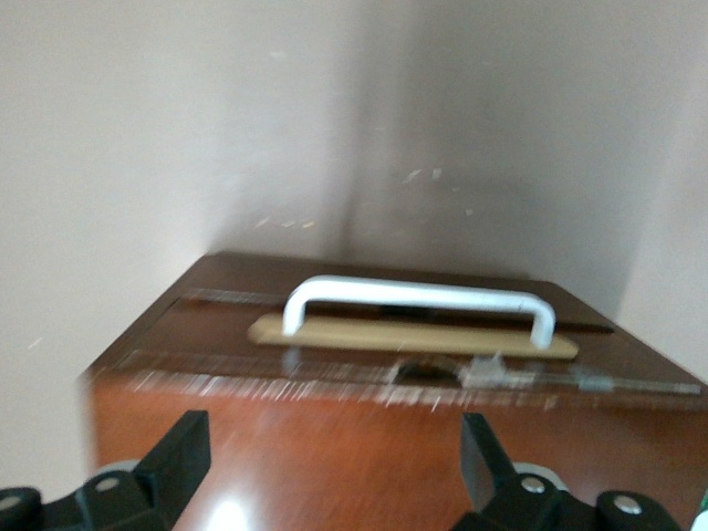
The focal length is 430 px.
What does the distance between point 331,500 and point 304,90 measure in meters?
0.31

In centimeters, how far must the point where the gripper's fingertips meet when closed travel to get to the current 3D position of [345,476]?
7.9

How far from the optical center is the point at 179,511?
130 mm

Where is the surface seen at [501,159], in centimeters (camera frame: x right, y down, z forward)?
(13.2, -10.1, 39.0)

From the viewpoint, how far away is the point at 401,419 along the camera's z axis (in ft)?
0.71

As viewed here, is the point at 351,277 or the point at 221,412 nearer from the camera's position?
the point at 221,412

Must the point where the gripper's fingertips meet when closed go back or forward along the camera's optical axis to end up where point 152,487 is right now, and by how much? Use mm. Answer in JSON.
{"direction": "back", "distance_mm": 49}

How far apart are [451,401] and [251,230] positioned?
0.825ft

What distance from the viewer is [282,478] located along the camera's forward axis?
0.23 metres

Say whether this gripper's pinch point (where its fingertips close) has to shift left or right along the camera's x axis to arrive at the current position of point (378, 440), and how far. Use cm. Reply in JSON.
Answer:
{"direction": "right", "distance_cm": 2.1}

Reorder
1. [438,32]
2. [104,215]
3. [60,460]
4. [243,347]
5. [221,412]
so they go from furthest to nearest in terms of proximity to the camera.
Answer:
[60,460] → [104,215] → [438,32] → [243,347] → [221,412]

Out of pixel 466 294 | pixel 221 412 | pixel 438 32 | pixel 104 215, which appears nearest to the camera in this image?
pixel 221 412

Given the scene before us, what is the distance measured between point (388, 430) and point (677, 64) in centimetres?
40.6

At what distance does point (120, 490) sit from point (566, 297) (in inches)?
14.81

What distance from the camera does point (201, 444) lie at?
0.15m

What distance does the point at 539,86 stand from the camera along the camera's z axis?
0.37 m

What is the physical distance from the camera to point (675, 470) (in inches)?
9.61

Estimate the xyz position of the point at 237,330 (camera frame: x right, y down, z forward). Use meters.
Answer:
(-0.070, 0.035, 0.251)

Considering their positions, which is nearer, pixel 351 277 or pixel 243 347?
pixel 243 347

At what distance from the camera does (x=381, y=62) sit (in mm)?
359

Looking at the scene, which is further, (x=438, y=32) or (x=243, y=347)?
(x=438, y=32)

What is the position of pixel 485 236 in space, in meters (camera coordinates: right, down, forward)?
(0.122, -0.033, 0.411)

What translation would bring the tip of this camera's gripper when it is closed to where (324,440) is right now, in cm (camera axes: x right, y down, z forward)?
(-0.6, 2.5, 5.5)

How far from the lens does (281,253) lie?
0.40 meters

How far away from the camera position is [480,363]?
240mm

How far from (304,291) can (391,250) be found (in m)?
0.17

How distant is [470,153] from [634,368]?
8.69 inches
